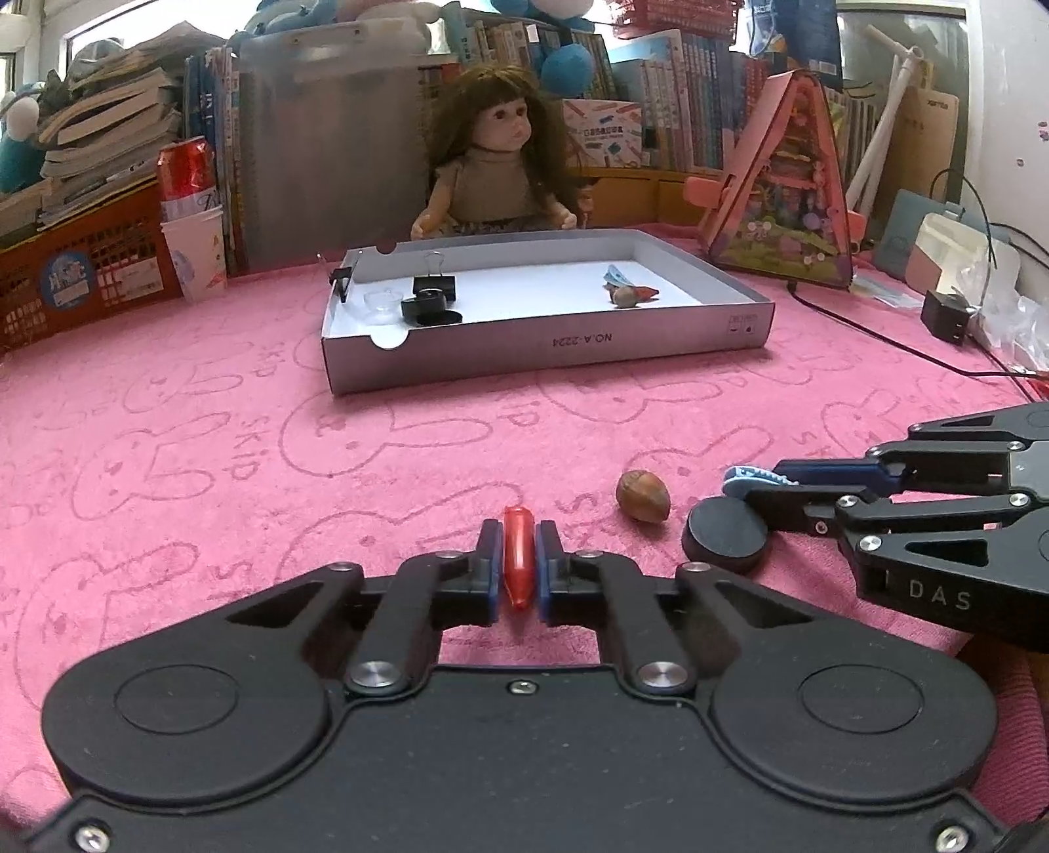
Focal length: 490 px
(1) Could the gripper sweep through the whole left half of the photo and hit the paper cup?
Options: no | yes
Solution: yes
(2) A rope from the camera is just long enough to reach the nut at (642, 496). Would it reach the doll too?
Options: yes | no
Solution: no
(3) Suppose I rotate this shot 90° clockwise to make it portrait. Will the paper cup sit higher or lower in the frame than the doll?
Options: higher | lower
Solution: higher
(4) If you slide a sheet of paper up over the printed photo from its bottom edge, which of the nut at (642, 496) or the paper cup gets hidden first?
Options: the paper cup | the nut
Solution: the nut
